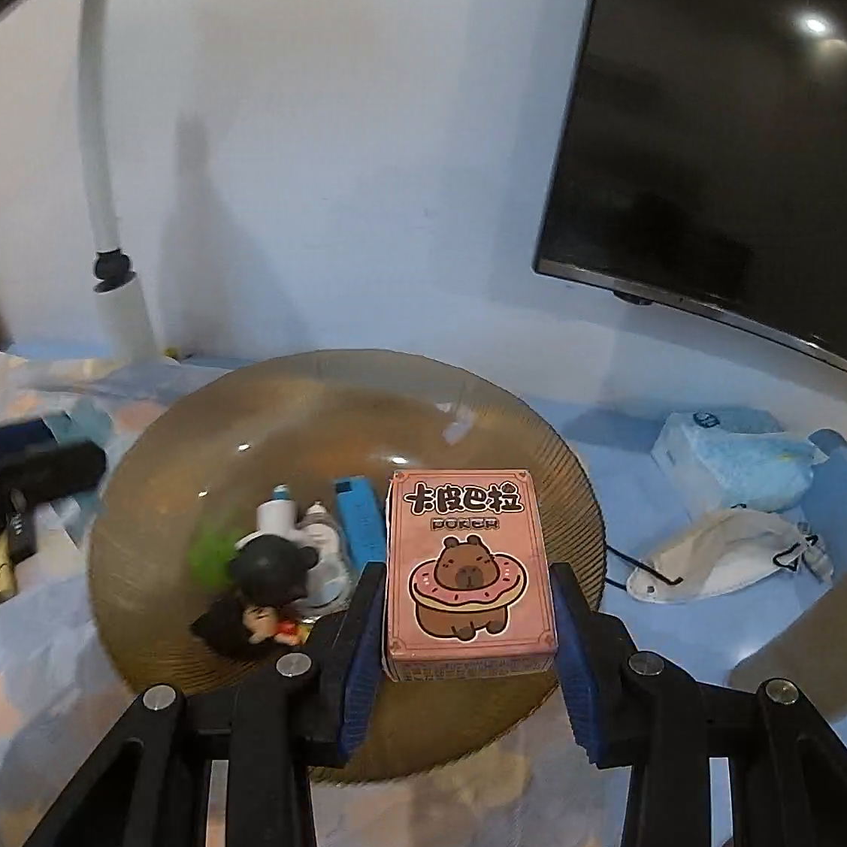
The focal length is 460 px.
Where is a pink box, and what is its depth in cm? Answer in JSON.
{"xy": [467, 573], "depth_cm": 11.3}
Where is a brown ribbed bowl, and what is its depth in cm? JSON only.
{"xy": [309, 421], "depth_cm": 31.3}
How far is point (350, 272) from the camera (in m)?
0.36
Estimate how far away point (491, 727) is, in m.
0.17
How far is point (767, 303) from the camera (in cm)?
24.0
